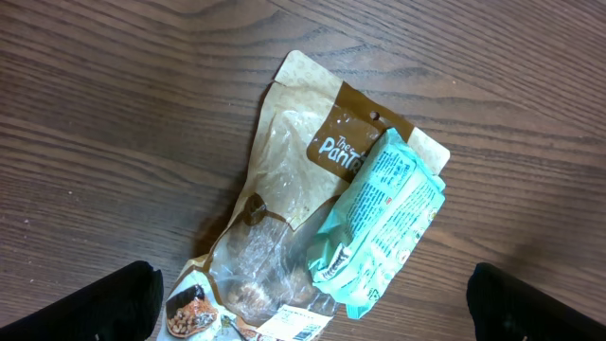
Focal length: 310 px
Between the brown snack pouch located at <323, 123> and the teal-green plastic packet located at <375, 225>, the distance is 8.0 cm.
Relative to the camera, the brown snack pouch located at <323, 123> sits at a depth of 21.4 cm.
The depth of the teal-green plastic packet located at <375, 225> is 21.4 cm.
